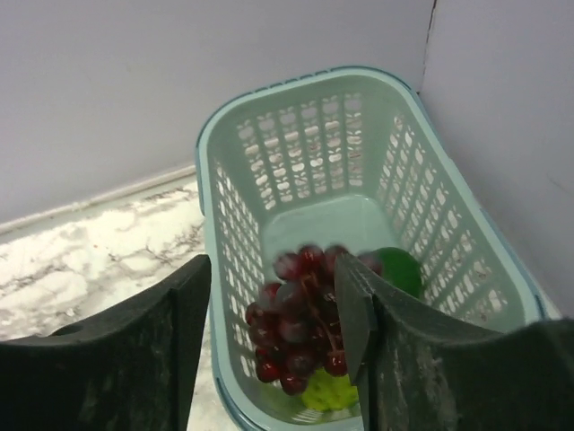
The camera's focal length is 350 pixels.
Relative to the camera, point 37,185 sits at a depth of 496 millimeters.
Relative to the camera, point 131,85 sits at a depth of 416 millimeters.
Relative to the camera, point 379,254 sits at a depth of 357 millimeters.
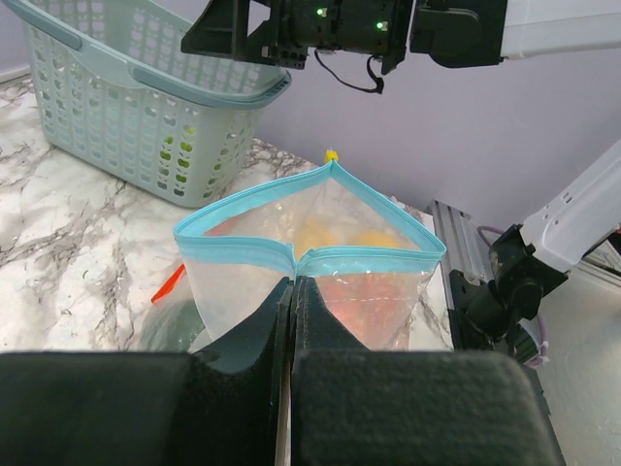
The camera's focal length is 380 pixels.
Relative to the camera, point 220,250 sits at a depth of 172 millimeters.
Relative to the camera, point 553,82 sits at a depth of 606 millimeters.
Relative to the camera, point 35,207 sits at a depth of 405 millimeters.
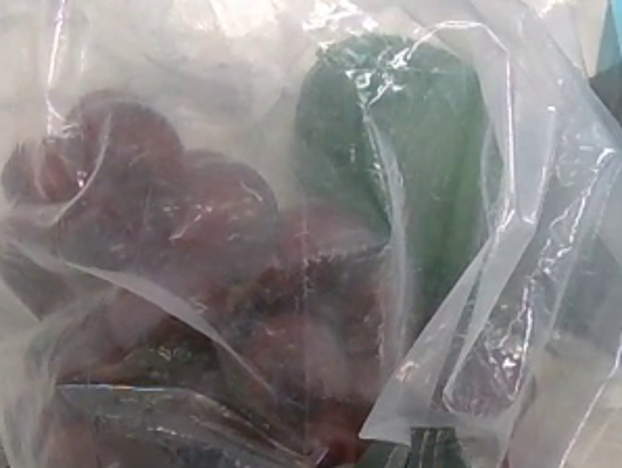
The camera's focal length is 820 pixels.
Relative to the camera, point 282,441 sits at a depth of 152 millimeters.
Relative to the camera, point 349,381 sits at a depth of 153 millimeters.
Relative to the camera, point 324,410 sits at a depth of 152 millimeters.
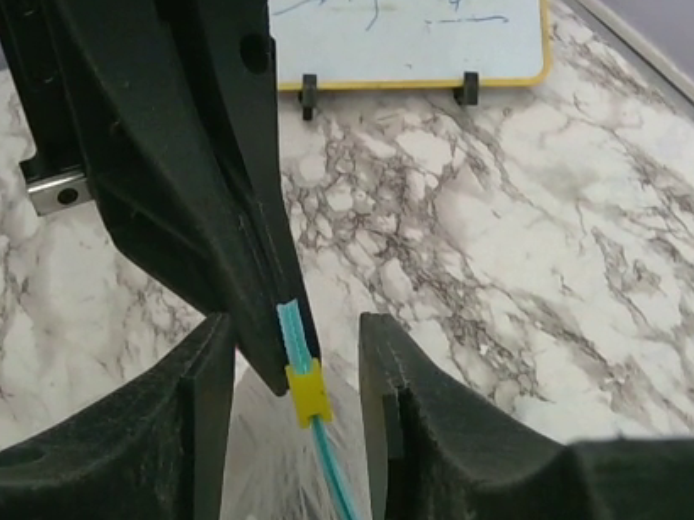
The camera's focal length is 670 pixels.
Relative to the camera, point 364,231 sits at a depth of 540 millimeters.
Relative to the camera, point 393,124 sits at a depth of 614 millimeters.
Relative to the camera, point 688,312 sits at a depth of 500 millimeters.
